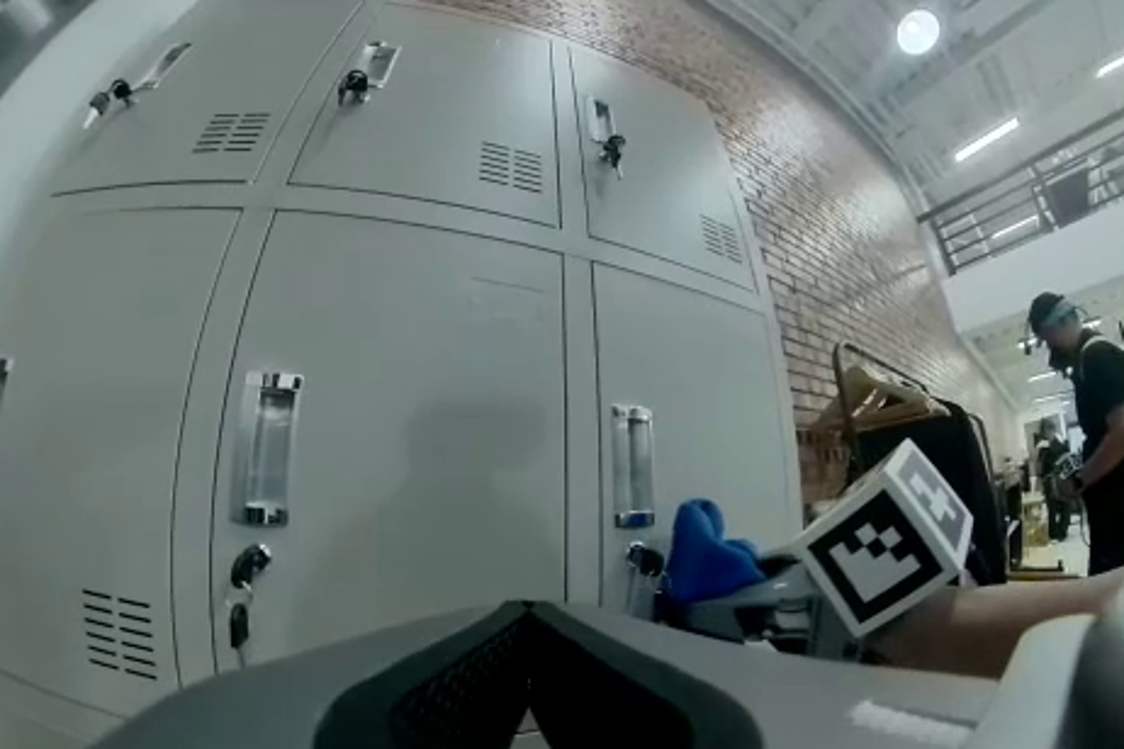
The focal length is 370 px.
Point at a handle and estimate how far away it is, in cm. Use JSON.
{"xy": [633, 421], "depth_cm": 32.6}
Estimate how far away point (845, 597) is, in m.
0.141
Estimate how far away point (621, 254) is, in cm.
36.0
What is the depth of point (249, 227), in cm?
24.3
